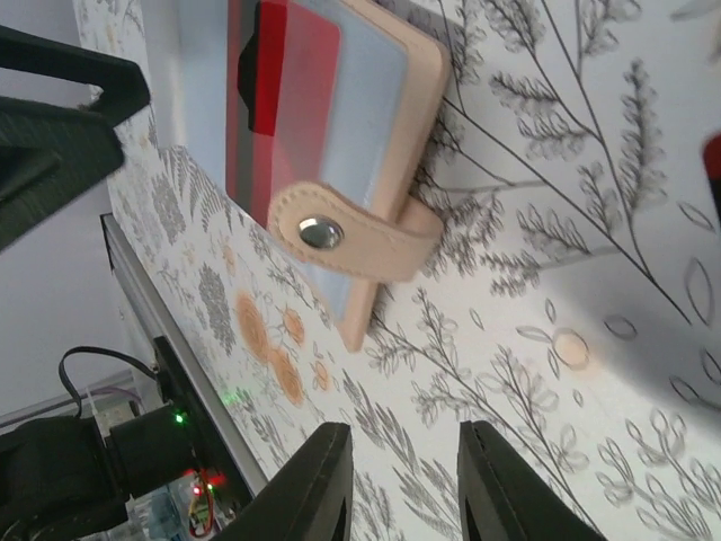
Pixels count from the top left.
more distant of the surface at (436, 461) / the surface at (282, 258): the surface at (282, 258)
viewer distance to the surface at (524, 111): 3.9 in
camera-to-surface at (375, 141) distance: 5.1 in
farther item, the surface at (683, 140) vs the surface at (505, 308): the surface at (505, 308)
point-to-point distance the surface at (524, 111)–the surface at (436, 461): 4.5 in
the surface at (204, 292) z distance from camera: 13.3 in
